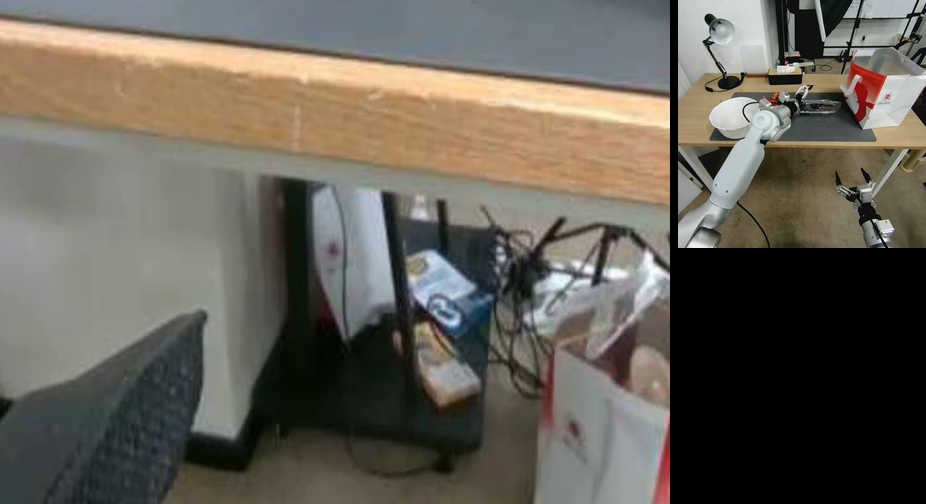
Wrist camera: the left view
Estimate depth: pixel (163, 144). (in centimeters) 25.8 centimeters.
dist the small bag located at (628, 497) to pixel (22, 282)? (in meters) 1.019 meters.
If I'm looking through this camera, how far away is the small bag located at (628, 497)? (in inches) 36.4 inches.
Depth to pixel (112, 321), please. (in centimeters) 119.3 centimeters.
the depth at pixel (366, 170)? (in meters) 0.242 meters.
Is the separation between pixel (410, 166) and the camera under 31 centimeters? Yes.
